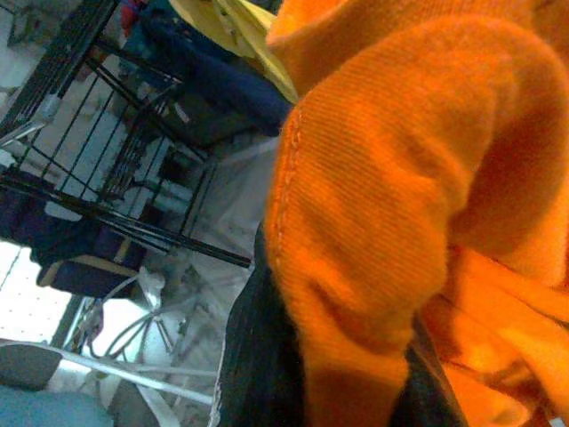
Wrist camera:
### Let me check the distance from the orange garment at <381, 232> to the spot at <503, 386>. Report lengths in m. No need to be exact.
About 0.07m

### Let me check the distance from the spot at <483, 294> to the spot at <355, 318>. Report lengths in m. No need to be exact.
About 0.05m

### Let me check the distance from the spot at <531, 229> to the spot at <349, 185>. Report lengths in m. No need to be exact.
About 0.04m

